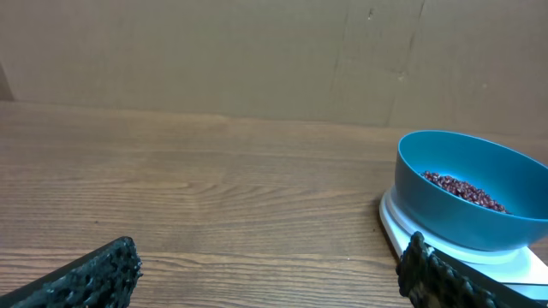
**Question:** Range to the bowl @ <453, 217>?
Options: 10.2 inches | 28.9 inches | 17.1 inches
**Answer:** 10.2 inches

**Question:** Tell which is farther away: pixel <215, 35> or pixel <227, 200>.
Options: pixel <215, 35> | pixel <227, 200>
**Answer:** pixel <215, 35>

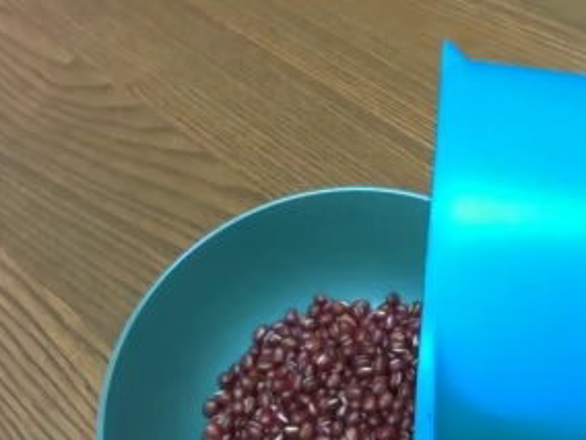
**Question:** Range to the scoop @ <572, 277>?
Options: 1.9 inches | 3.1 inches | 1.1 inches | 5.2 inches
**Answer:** 3.1 inches

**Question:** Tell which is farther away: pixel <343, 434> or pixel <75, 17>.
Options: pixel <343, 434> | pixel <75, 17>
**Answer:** pixel <75, 17>

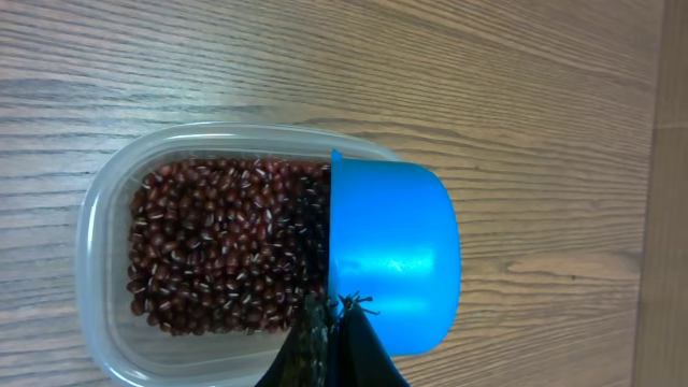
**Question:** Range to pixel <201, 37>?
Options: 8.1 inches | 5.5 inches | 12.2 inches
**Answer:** 8.1 inches

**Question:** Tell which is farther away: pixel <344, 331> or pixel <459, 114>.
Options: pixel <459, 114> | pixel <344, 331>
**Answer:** pixel <459, 114>

